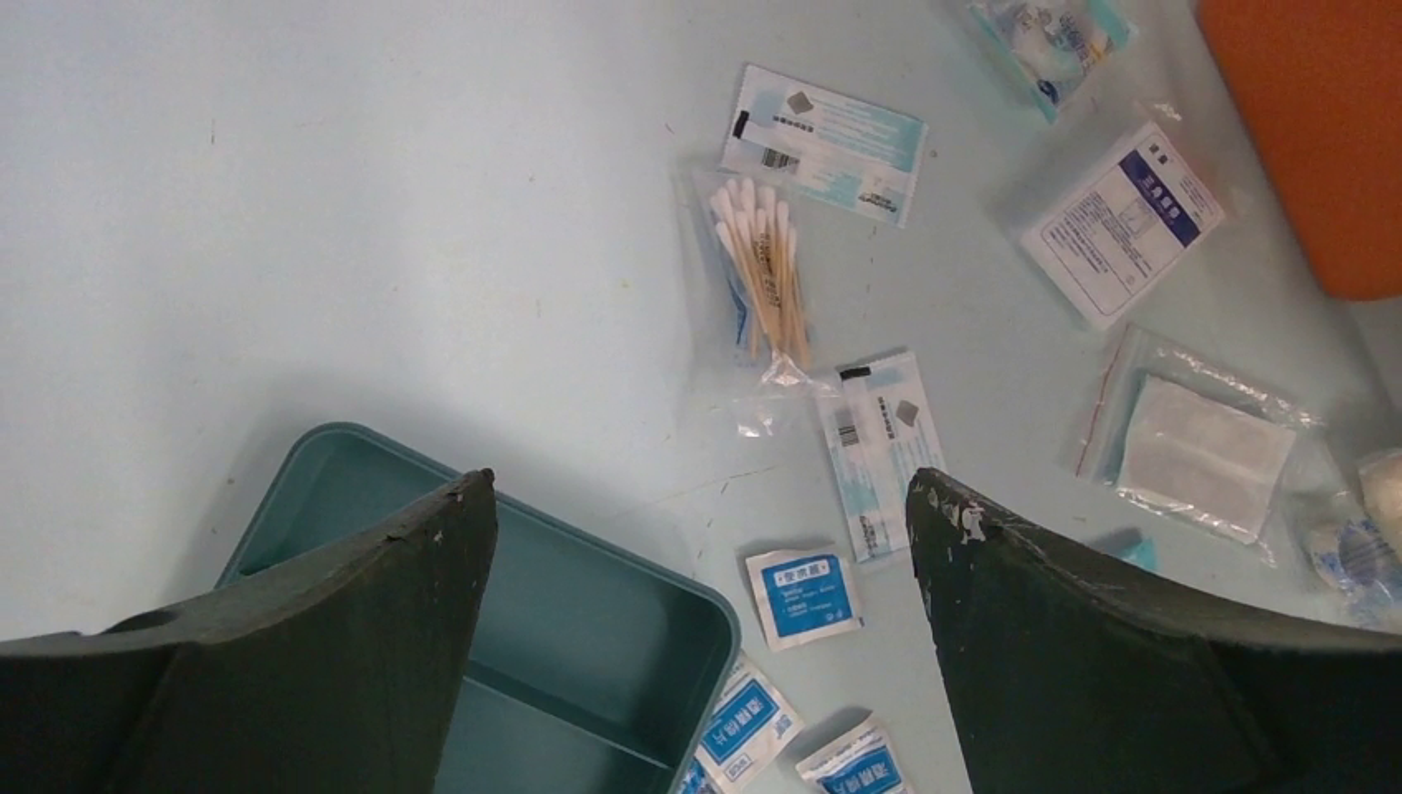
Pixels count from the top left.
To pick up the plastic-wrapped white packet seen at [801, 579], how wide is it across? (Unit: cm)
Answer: around 4.9 cm
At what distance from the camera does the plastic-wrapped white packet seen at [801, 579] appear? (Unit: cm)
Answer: around 35.1 cm
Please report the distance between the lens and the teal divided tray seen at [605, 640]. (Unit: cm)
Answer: around 33.8 cm
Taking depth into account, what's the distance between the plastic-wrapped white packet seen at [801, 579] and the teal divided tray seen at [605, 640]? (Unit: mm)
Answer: around 99 mm
